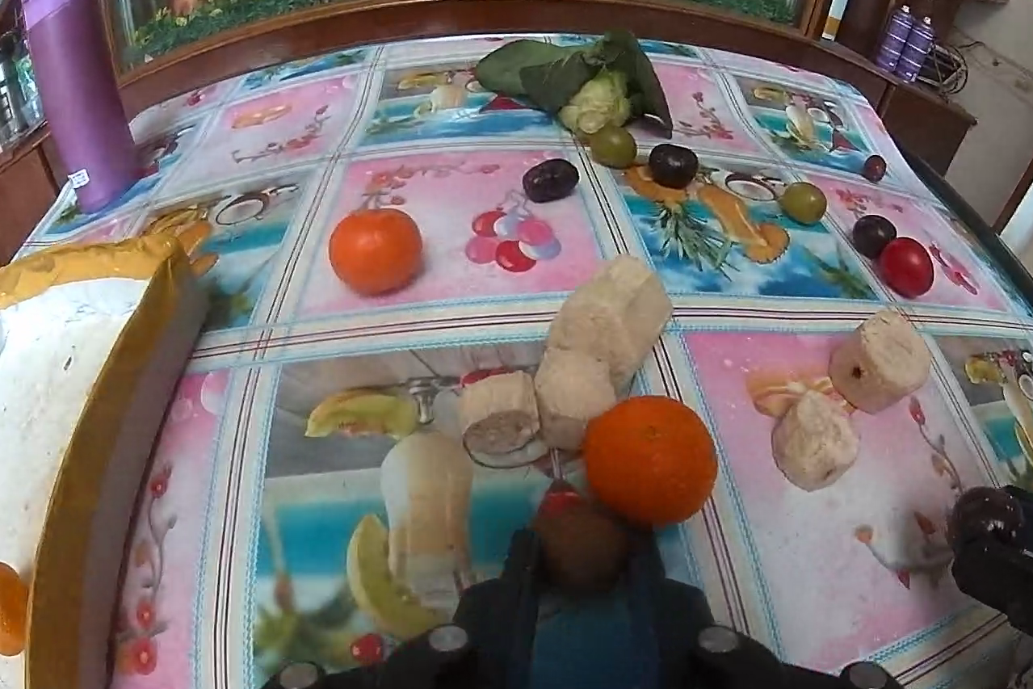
Does the red fruit located at (906, 267) come after or before the image centre in a left-to-right scan?

After.

Suppose a coordinate system puts the red fruit located at (906, 267) at a lower x than the orange located at (649, 458). Toward which image side, right or left, does x increase?

Left.

A rope from the camera is just long enough to reach the brown kiwi. Would it reach the red fruit located at (906, 267) too?

No.

